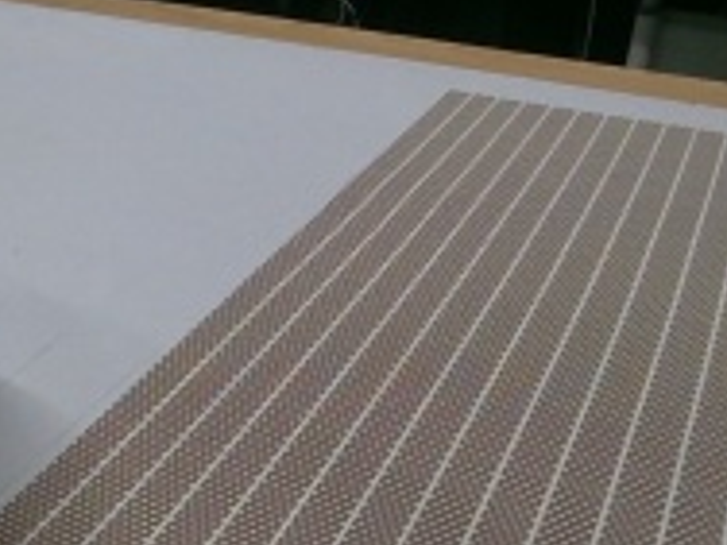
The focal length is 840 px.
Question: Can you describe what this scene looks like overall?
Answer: A brownish woven mat with pale stripes lies on a white surface, filling much of the right and lower part of the view. A tan, wood-coloured edge runs along the far side of the surface, and the area beyond it is mostly dark.

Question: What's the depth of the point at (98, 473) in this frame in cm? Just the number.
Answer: 20.4

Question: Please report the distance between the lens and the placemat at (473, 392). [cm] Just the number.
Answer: 23.2

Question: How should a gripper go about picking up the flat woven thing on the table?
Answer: Pinch it gently at an edge or corner and lift slowly, since it looks thin and flat.

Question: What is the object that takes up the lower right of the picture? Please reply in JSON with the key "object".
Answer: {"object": "striped woven placemat"}

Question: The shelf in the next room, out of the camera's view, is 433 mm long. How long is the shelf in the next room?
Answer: 433 mm

